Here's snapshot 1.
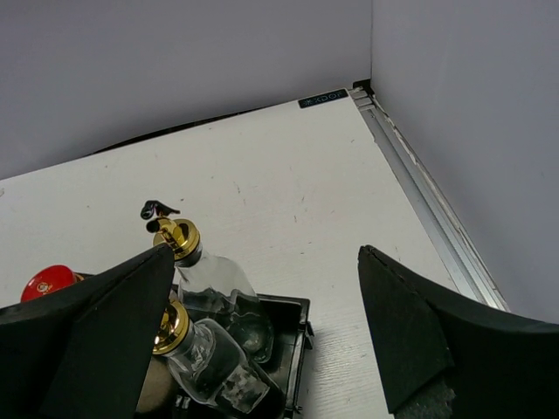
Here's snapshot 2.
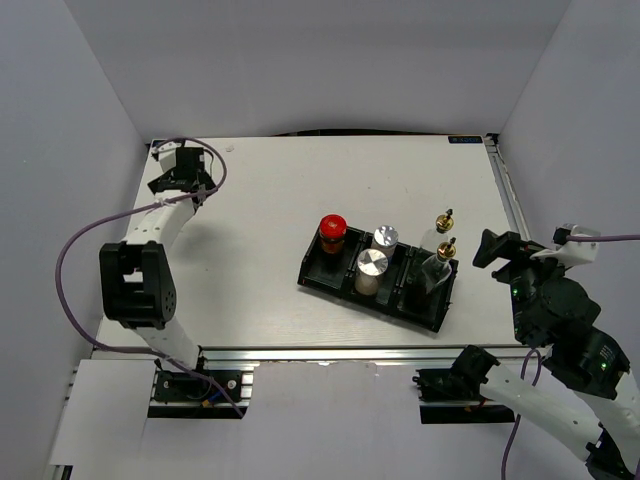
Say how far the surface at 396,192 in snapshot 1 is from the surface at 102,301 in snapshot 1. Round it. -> Approx. 55 centimetres.
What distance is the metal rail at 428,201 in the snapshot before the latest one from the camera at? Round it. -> Approx. 58 centimetres.
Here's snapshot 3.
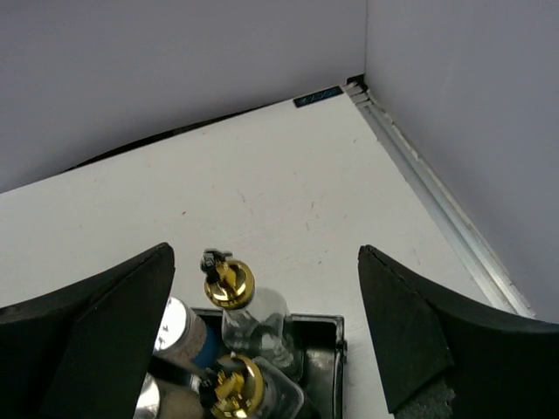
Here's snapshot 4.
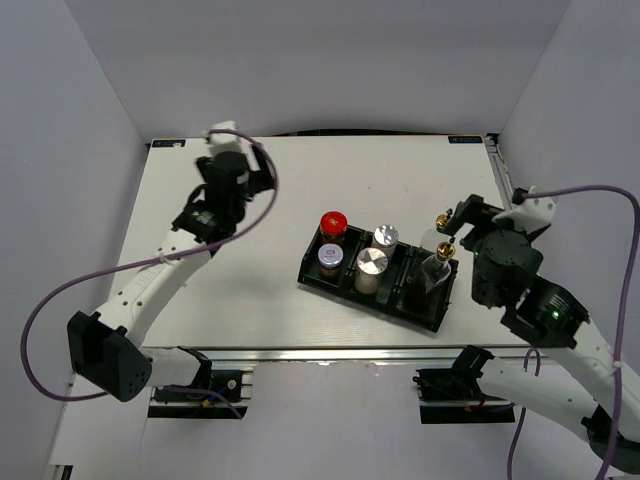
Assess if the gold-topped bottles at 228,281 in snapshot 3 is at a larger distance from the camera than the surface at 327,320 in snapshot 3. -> No.
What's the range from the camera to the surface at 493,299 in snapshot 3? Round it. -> Approx. 46 centimetres.
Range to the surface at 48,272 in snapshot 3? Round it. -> Approx. 60 centimetres.
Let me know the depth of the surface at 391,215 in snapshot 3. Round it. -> Approx. 55 centimetres.
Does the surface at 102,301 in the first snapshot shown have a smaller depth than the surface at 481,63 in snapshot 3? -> Yes.
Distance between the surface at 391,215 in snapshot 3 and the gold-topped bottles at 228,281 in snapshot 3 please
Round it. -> Approx. 39 centimetres.
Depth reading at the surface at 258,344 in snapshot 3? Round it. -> Approx. 28 centimetres.
